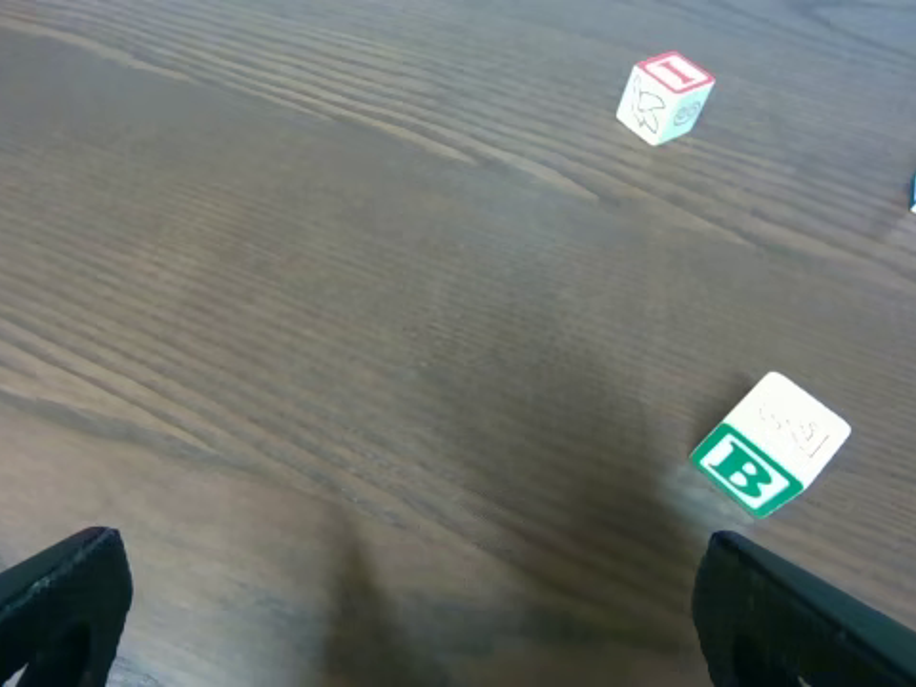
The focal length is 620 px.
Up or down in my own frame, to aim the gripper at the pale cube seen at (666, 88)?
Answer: You'd move up.
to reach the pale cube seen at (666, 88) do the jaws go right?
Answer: Yes
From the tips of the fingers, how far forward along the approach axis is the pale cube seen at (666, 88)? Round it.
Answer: 25 centimetres or so.
